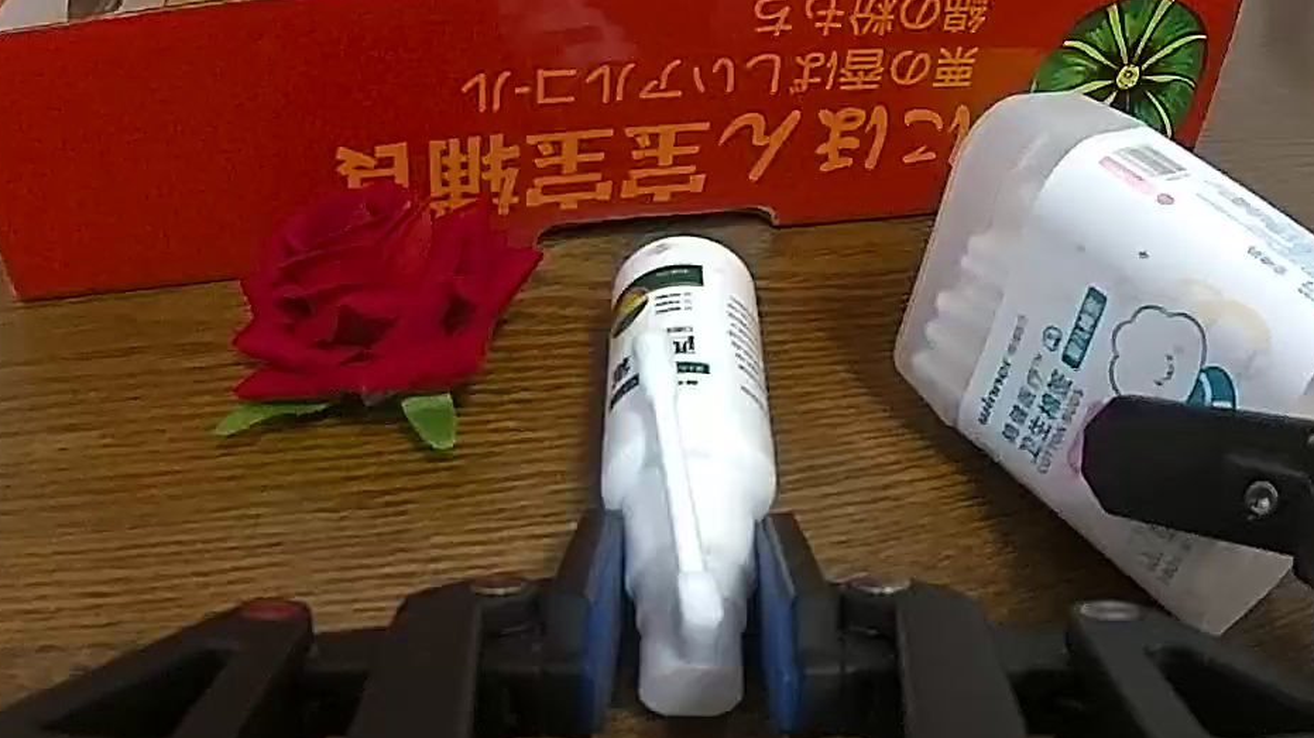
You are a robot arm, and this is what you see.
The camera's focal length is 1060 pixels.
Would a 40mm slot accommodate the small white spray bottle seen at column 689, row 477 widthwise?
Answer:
yep
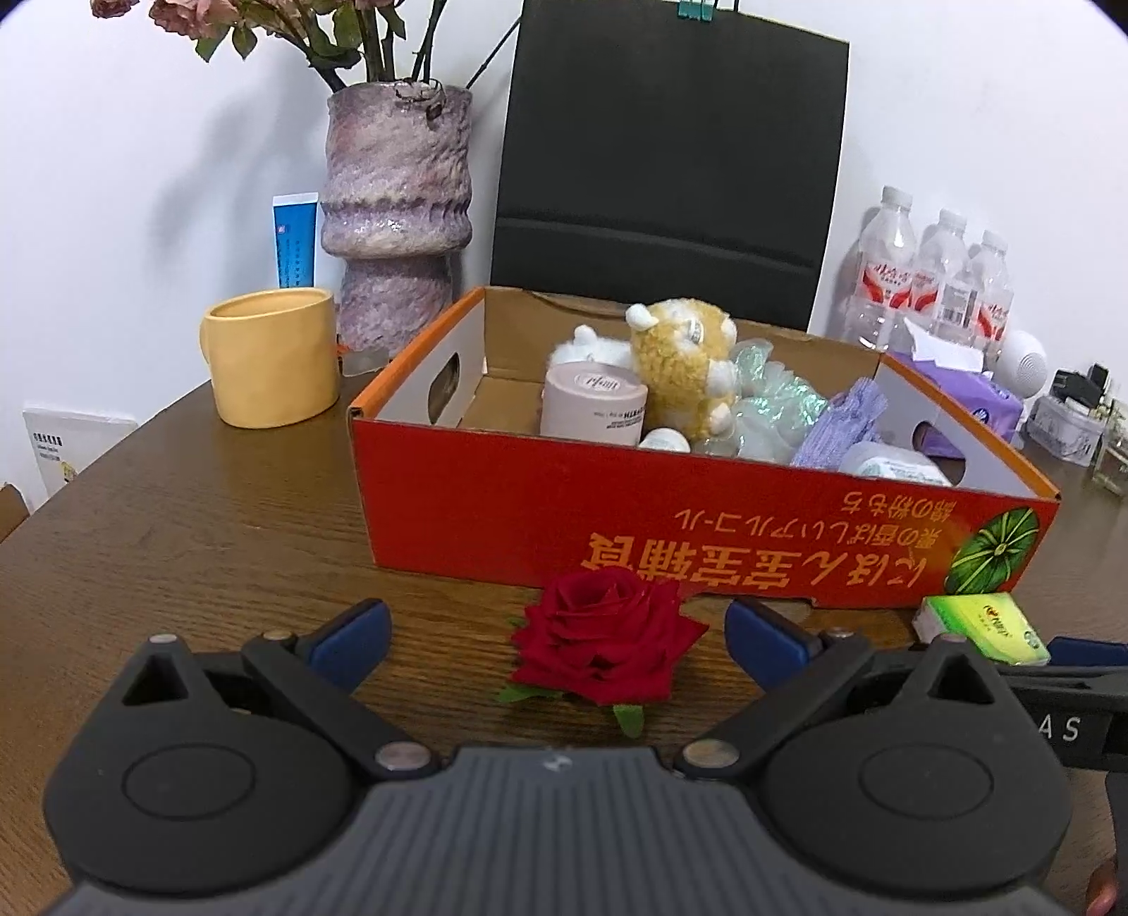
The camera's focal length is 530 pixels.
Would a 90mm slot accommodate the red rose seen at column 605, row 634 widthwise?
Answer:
yep
